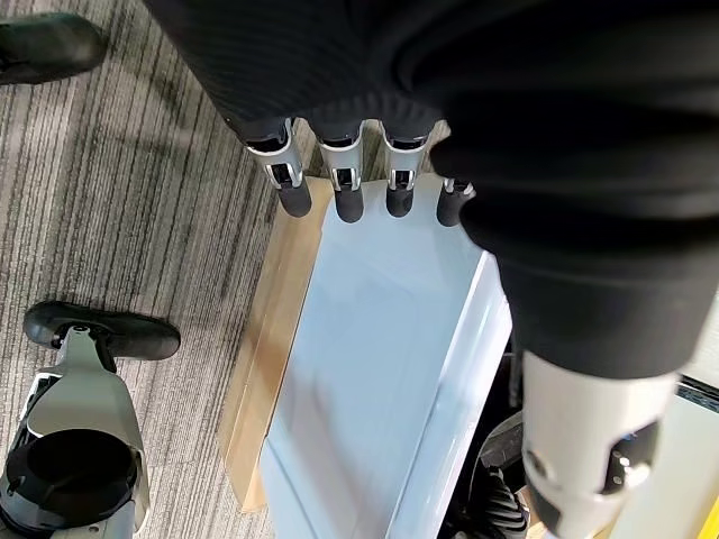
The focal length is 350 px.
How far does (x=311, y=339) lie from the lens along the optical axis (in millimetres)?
422

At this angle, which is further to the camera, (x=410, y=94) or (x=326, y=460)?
(x=326, y=460)

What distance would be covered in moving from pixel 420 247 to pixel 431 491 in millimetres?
163

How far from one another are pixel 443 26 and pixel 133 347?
0.612 metres

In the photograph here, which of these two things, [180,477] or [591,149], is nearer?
[591,149]

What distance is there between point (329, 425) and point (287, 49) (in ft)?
1.079

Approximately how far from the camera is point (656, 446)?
70 mm

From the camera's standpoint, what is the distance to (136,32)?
18.21 inches

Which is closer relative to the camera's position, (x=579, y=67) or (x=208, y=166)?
(x=579, y=67)

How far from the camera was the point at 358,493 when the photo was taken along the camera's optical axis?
267 millimetres

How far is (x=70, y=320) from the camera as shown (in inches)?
19.03

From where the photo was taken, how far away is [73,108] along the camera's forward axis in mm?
456

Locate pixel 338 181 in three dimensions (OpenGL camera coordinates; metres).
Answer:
(-0.013, 0.051, -0.165)

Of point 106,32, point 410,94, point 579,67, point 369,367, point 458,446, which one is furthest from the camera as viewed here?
point 106,32

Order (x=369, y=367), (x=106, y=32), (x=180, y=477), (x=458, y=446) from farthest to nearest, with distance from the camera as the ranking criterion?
1. (x=180, y=477)
2. (x=106, y=32)
3. (x=369, y=367)
4. (x=458, y=446)

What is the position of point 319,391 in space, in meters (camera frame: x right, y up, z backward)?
(-0.051, -0.110, -0.377)

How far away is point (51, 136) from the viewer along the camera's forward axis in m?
0.454

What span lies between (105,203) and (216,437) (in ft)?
1.426

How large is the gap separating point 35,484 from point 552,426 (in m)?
0.313

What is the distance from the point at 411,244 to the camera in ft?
0.928

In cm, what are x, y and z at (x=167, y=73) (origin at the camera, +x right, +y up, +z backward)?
(-27.5, 29.9, -48.8)

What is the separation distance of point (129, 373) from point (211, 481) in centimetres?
27.2

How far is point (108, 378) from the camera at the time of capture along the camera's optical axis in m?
0.360
